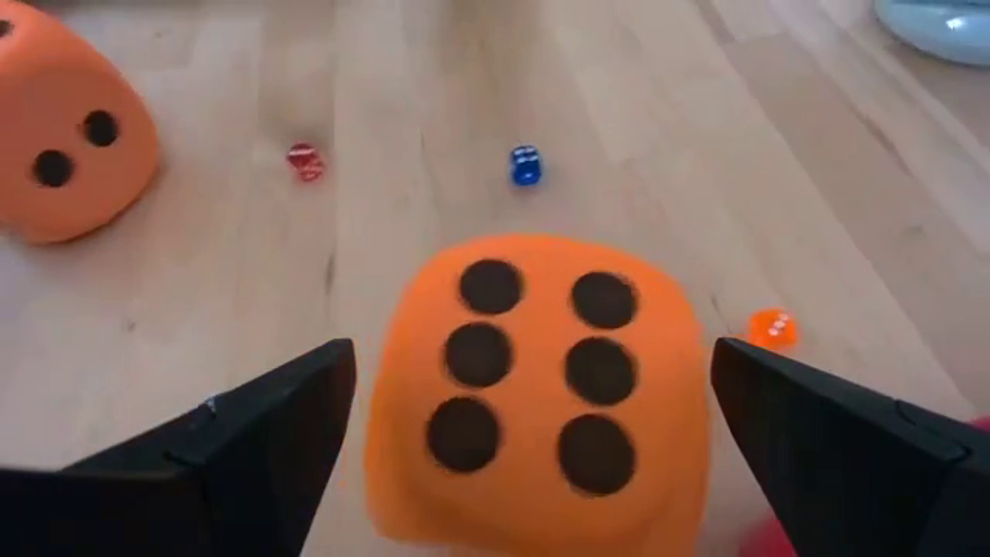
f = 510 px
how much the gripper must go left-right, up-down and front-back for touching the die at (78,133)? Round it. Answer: Approximately 8 in left, 1 in up and 5 in forward.
